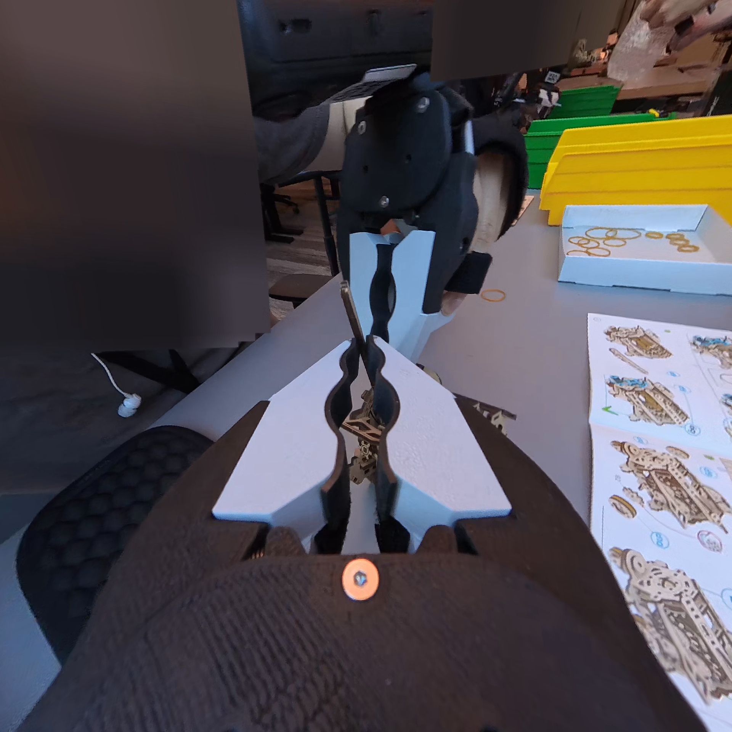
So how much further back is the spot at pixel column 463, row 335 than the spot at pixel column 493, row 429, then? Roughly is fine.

10 inches.

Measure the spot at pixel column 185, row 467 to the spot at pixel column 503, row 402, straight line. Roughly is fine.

10 inches.

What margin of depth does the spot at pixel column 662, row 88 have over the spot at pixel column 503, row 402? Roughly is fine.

38 inches.

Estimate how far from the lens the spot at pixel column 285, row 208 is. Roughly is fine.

133 inches.

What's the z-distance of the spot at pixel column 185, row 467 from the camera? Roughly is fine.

9 inches.

